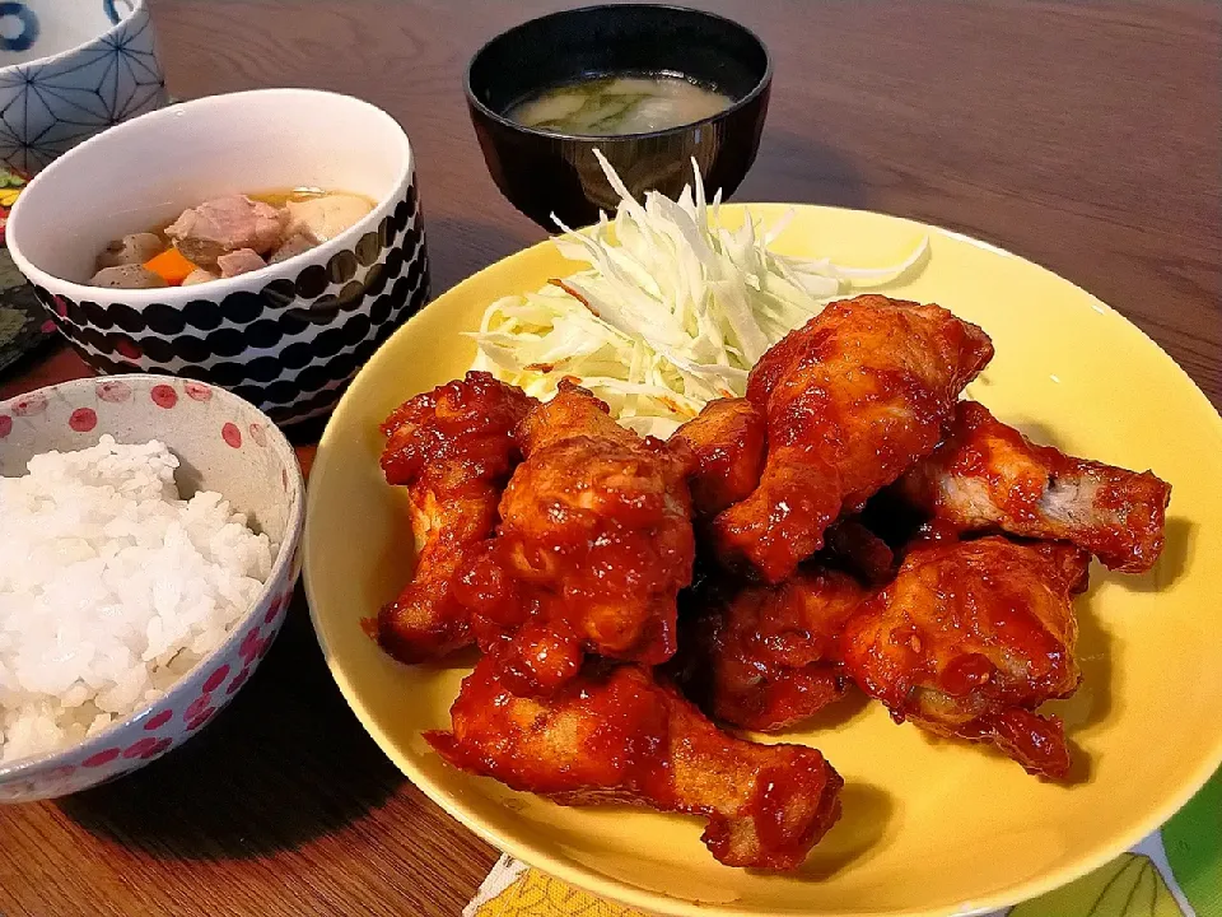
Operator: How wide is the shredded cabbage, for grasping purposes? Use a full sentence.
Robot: The shredded cabbage is roughly 8.8 cm across.
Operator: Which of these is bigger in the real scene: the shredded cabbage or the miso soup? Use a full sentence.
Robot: Comparing the shredded cabbage and the miso soup, the one that measures more along its longest axis is the shredded cabbage.
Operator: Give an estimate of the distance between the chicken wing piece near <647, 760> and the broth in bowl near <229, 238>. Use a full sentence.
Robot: The real-world distance between the chicken wing piece near <647, 760> and the broth in bowl near <229, 238> is approximately 21.1 cm.
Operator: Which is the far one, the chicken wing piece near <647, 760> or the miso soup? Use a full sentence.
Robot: Of the chicken wing piece near <647, 760> and the miso soup, the camera is farther from the miso soup.
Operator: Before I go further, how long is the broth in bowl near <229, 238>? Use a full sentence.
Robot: The longest visible dimension of the broth in bowl near <229, 238> is 8.9 cm.
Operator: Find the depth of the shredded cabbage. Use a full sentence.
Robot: In this image, the depth of the shredded cabbage is roughly 40.6 cm.
